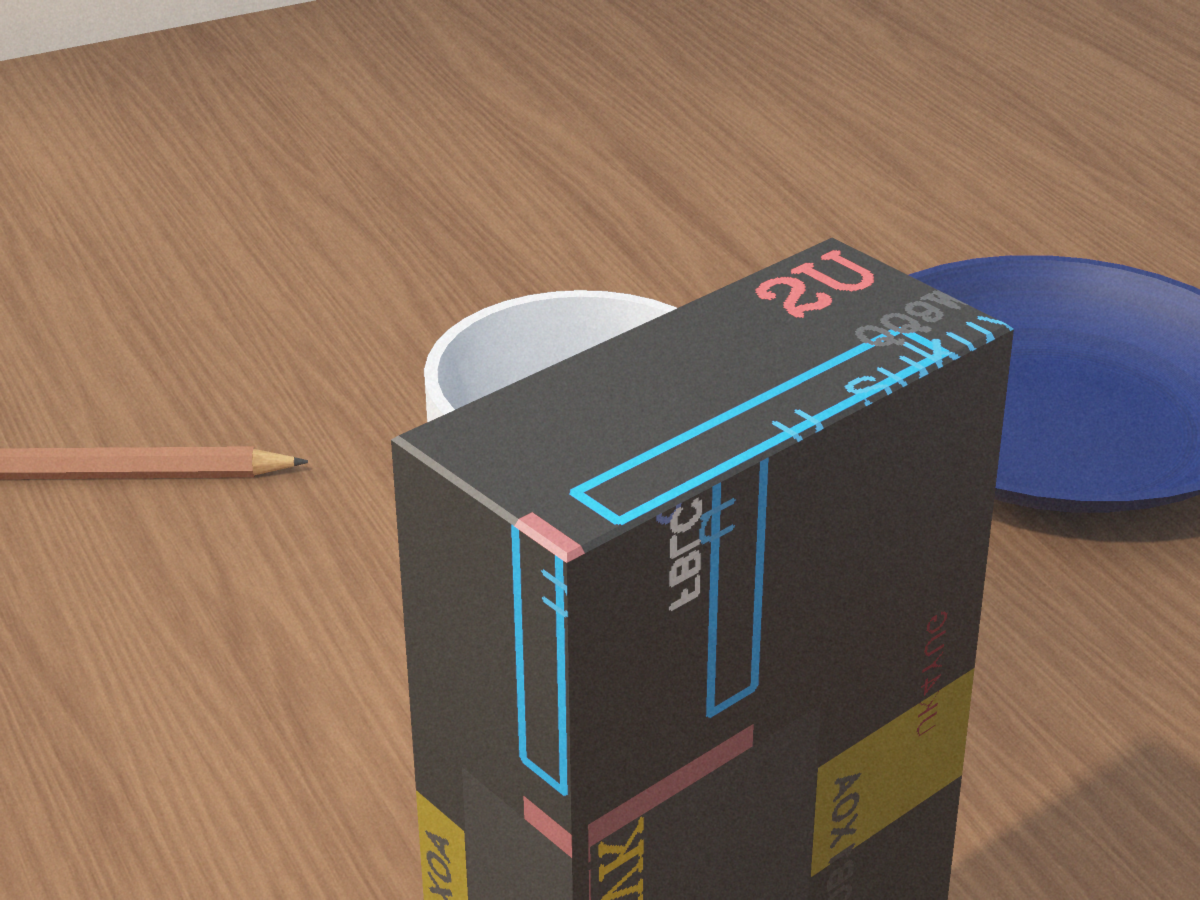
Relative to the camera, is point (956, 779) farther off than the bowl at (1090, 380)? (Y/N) N
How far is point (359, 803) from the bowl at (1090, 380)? 26.6 cm
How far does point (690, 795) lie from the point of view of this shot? 33.6 cm
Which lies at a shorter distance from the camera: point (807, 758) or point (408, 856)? point (807, 758)
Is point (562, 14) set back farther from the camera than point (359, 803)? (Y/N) Y
